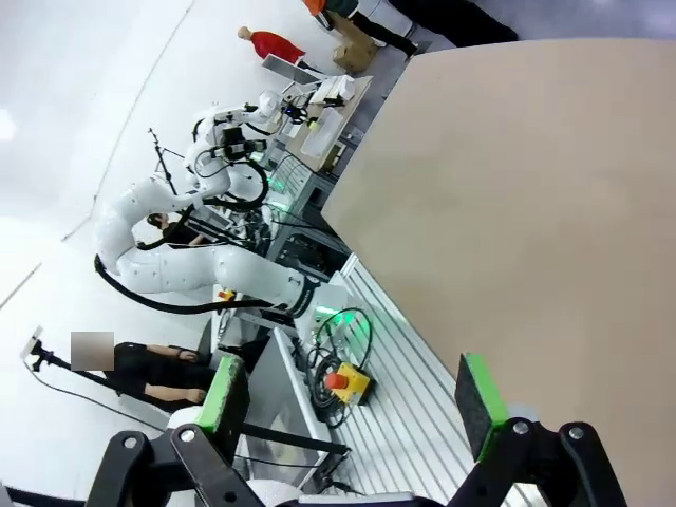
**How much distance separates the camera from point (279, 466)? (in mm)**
979 mm

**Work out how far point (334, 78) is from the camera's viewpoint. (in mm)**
2281 mm

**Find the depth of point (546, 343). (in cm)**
39.8 cm

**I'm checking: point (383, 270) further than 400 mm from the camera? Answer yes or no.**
yes

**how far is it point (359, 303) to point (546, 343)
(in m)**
0.694 m

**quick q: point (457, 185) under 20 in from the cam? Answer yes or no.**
no

